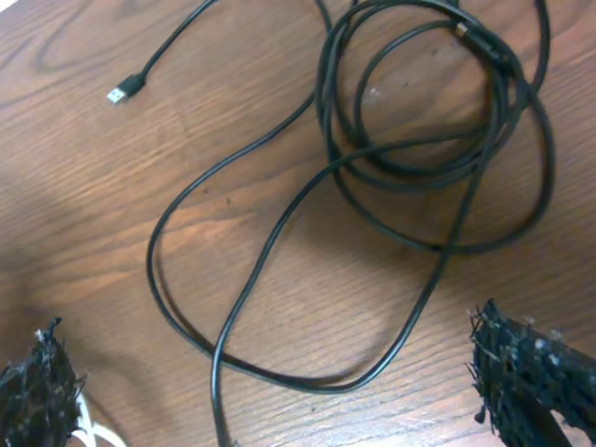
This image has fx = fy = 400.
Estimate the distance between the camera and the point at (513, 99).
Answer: 26.2cm
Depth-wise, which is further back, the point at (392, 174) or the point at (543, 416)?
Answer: The point at (392, 174)
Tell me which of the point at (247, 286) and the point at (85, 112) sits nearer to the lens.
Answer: The point at (247, 286)
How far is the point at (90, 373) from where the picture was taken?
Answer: 27.7cm
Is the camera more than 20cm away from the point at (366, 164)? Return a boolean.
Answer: True
